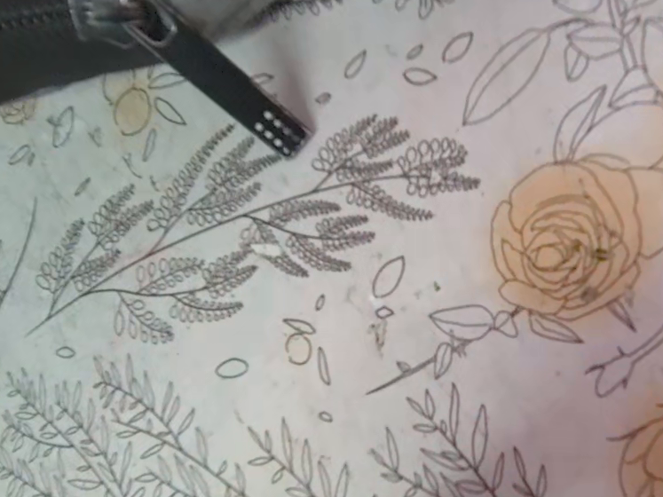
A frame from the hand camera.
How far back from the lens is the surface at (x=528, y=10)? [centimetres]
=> Roughly 11.0 centimetres from the viewpoint.
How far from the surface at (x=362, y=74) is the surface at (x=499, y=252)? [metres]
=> Around 0.045 metres.
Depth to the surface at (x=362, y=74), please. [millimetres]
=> The surface at (x=362, y=74) sits about 127 millimetres away.
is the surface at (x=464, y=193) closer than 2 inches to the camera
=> no
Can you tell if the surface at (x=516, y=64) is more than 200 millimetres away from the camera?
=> no
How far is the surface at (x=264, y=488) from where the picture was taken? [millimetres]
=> Looks like 124 millimetres.
